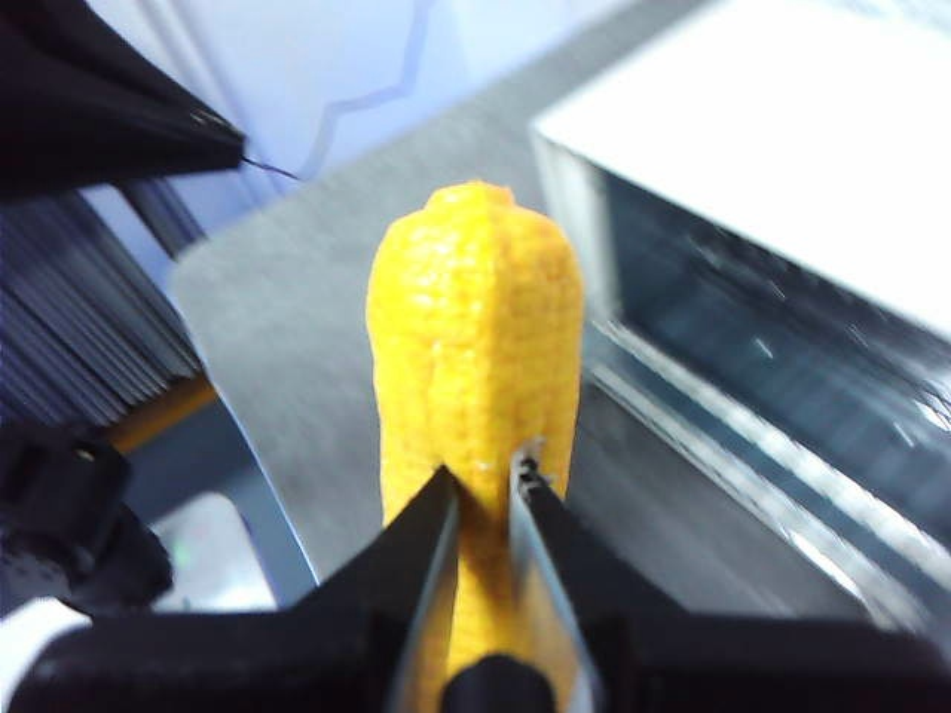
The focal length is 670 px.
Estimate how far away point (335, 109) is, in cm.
121.6
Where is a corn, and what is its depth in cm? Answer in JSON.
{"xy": [473, 297], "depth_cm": 11.5}
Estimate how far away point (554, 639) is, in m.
0.092
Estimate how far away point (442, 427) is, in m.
0.125
